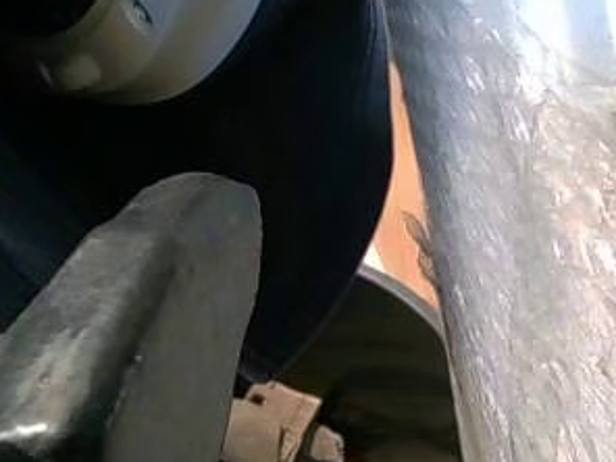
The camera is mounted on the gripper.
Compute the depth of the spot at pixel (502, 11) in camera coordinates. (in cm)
Close to 16.3cm.
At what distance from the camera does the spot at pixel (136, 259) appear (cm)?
It's roughly 7.1cm from the lens.
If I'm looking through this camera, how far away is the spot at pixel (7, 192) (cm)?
Close to 19.9cm.
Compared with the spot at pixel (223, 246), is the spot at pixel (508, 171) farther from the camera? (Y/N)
Y
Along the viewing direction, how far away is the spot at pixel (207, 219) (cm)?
Its depth is about 8.4cm.
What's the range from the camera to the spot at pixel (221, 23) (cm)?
Looks like 22.8cm.
